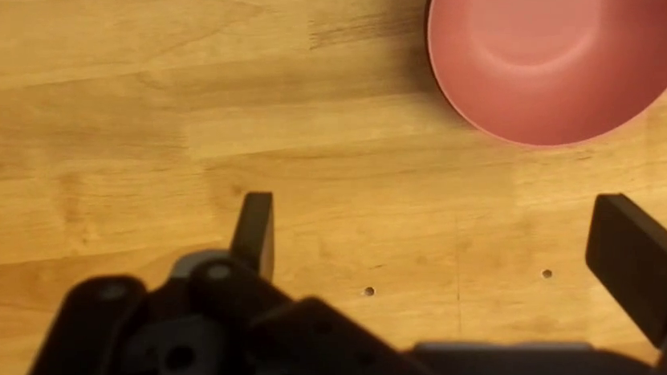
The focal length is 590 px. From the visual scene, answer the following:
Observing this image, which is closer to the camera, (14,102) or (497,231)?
(14,102)

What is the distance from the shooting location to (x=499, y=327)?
0.56m

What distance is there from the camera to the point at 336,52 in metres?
0.45

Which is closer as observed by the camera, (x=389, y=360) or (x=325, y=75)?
(x=389, y=360)

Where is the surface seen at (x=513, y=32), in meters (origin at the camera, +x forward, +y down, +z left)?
(0.438, -0.116, -0.135)

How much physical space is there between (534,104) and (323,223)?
0.20m

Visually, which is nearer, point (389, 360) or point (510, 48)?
point (389, 360)

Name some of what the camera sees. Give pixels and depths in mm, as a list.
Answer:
- peach bowl (567,10): 431 mm

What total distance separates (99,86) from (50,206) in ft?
0.39

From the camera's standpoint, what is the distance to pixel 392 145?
484mm

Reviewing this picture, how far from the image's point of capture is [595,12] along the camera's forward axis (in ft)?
1.41

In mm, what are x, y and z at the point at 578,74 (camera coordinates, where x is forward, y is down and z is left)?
(441, -85, -183)

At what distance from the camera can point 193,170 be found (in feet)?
1.60

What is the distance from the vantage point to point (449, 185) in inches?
19.68

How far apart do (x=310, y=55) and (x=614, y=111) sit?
22.4 centimetres

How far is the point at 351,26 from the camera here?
44.3cm

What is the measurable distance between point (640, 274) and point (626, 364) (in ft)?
0.16

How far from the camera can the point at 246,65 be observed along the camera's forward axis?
45.3cm
